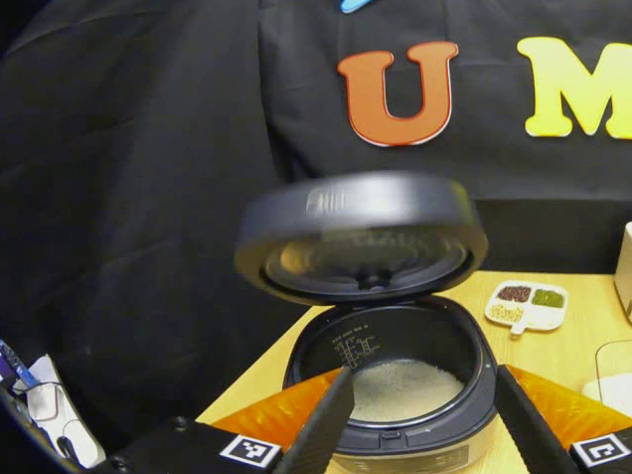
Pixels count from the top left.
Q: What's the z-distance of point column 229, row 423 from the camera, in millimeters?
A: 100 mm
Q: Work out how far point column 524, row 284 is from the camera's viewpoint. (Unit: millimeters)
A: 554 mm
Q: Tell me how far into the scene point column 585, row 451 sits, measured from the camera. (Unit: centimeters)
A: 4.3 cm
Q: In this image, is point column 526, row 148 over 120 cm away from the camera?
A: no
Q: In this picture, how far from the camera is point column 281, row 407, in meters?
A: 0.115 m
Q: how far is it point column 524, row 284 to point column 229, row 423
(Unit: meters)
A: 0.657 m
